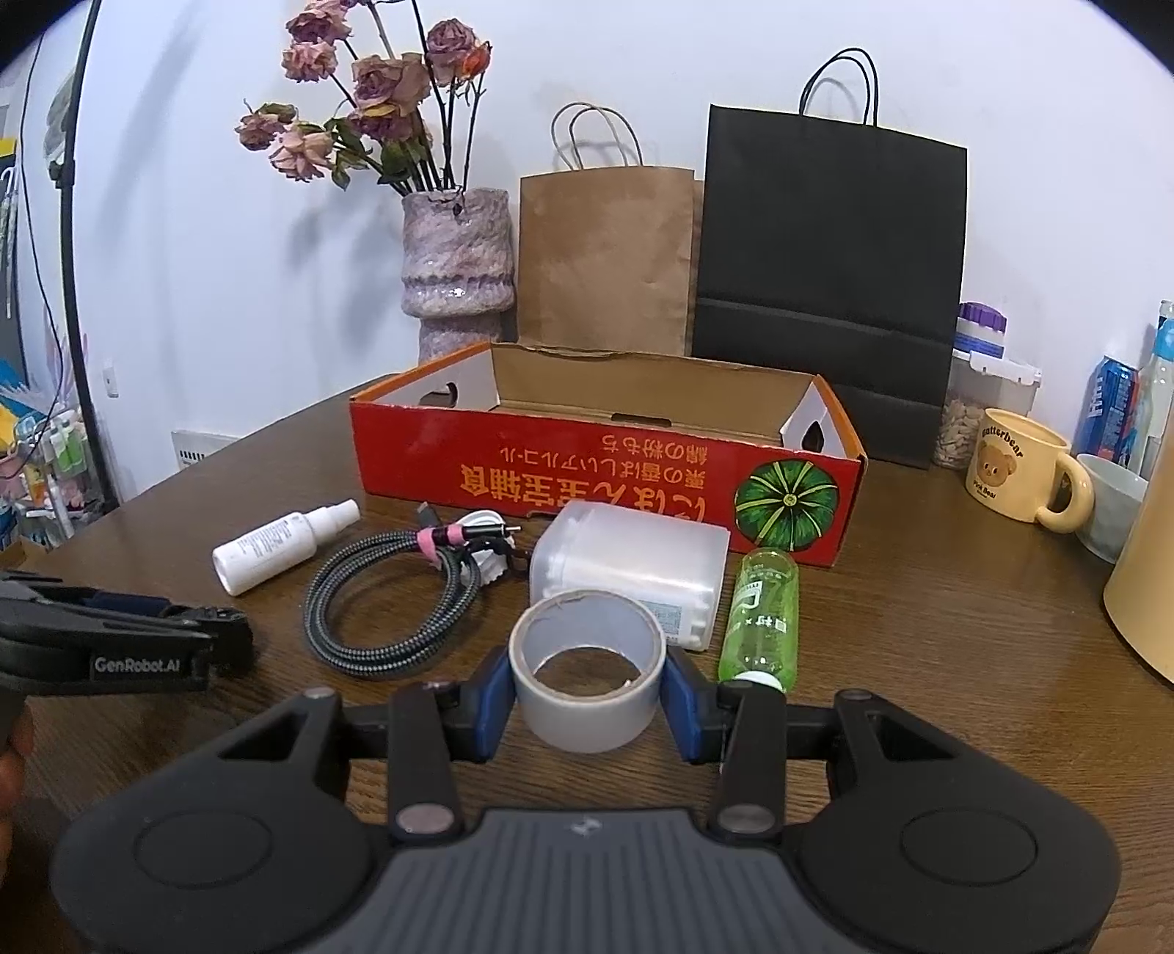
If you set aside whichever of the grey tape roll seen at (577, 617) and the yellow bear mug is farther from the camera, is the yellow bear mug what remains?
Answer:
no
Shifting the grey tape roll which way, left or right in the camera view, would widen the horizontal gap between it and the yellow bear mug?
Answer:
left
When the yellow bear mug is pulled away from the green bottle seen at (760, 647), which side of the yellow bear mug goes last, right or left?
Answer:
left
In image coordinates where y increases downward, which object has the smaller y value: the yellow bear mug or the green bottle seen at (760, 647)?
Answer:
the yellow bear mug
